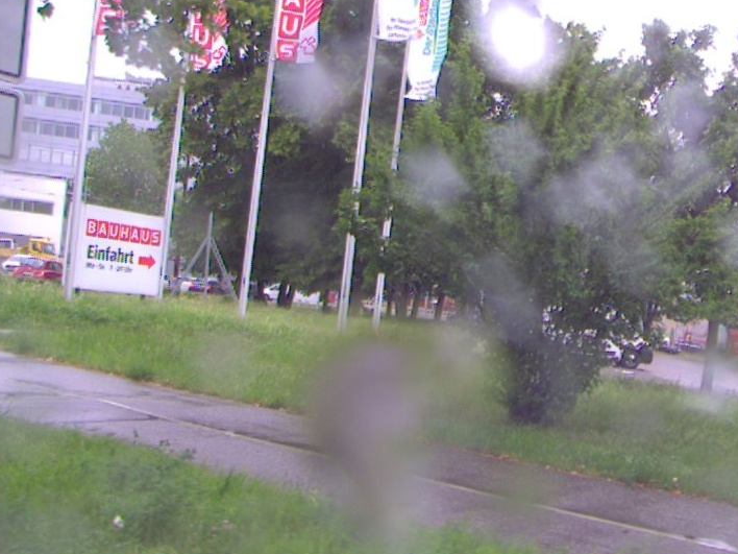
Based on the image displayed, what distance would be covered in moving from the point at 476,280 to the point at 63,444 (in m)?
5.68

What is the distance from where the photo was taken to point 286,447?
1036 cm

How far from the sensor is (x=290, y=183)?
5550 centimetres

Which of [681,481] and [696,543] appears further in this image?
[681,481]

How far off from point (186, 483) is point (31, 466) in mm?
975

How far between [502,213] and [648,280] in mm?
1952

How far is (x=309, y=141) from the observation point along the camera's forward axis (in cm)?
5329

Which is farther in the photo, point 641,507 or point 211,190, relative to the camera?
point 211,190

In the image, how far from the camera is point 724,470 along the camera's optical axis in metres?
10.2

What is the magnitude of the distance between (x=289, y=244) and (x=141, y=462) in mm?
43036

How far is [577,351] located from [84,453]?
23.5 feet

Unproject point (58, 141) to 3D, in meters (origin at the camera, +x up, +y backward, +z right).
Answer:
(0.89, -7.93, -2.12)

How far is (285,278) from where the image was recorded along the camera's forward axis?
49611 millimetres

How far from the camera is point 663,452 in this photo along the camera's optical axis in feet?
36.5

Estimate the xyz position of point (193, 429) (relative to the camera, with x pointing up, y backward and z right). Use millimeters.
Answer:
(-1508, -10967, -1729)

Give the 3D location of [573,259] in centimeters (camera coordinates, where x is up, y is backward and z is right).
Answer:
(21, -1217, 245)

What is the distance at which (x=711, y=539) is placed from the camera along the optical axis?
7.50m

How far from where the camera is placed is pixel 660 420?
14.1m

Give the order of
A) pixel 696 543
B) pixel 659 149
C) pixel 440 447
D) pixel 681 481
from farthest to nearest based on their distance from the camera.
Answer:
1. pixel 659 149
2. pixel 440 447
3. pixel 681 481
4. pixel 696 543

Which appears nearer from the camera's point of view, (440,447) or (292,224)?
(440,447)

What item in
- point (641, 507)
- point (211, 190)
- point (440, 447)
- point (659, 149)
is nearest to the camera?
point (641, 507)

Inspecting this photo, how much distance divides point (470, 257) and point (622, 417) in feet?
13.5

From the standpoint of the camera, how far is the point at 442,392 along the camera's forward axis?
16.1 meters
